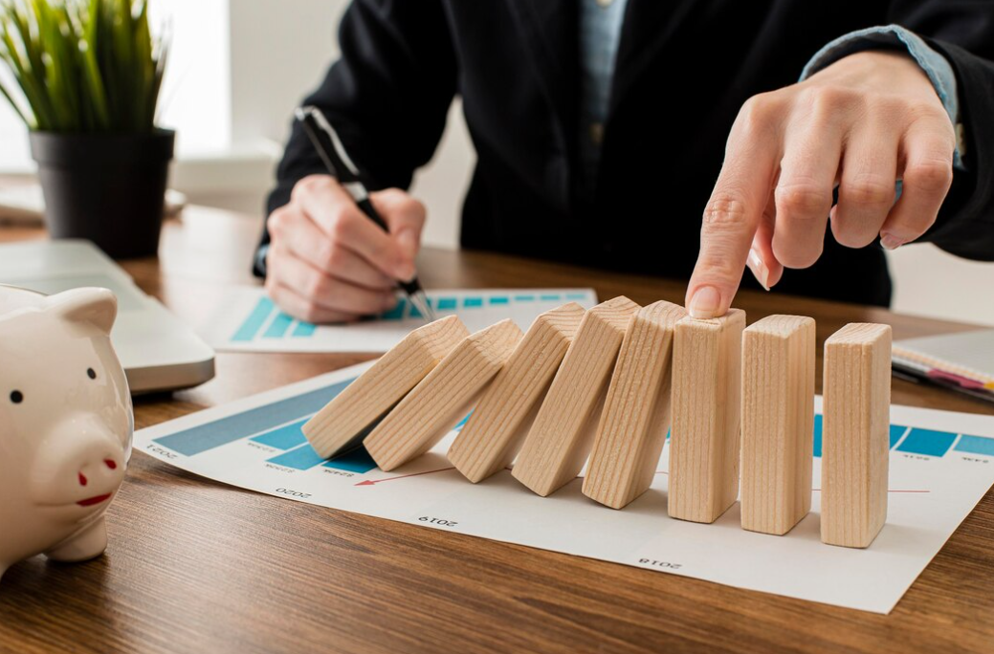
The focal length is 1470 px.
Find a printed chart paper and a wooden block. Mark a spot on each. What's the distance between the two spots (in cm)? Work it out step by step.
Printed chart paper: pixel (381, 331), depth ≈ 77.2 cm
Wooden block: pixel (855, 434), depth ≈ 51.7 cm
Gap across the image ≈ 19.0 cm
Depth gap = 77.2 - 51.7 = 25.5 cm
Total distance = sqrt(gap across the image^2 + depth gap^2) = sqrt(19.0^2 + 25.5^2) = 31.8 cm
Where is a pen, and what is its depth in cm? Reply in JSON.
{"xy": [354, 185], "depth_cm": 86.4}
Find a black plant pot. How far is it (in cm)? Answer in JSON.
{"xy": [105, 187], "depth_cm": 92.9}
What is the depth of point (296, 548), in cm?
52.1
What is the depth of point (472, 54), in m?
0.99
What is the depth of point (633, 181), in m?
0.93
